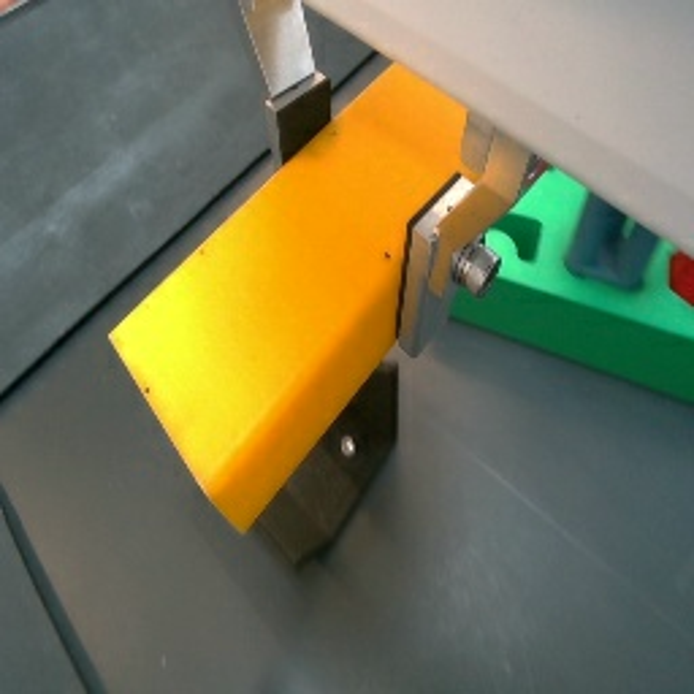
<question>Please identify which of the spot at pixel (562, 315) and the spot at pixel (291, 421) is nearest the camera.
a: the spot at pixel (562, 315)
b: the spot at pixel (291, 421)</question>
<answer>b</answer>
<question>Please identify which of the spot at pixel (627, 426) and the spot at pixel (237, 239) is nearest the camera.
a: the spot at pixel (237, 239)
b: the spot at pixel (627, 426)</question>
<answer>a</answer>
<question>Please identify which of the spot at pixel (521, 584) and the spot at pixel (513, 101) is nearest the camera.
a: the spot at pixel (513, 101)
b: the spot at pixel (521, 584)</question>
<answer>a</answer>
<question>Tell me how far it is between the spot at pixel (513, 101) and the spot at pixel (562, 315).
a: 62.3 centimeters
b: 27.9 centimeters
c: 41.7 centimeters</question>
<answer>b</answer>
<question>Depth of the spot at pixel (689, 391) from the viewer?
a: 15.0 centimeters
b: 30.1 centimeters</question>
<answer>b</answer>
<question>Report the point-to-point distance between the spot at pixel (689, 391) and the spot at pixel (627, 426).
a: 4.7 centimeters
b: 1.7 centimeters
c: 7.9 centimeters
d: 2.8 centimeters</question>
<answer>a</answer>
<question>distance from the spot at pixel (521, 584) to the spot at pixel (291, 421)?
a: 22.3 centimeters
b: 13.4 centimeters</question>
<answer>a</answer>
